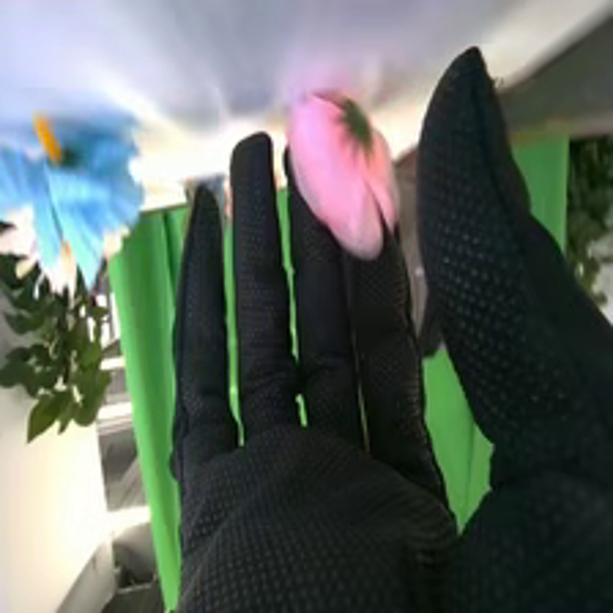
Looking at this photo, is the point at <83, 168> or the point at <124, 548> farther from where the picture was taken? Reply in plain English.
It would be the point at <124, 548>.
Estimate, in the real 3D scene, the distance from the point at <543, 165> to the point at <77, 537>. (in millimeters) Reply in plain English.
That's roughly 3915mm.
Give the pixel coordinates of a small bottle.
I can't answer that: there isn't a small bottle in the photo.
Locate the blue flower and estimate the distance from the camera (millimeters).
<86, 184>, 106mm
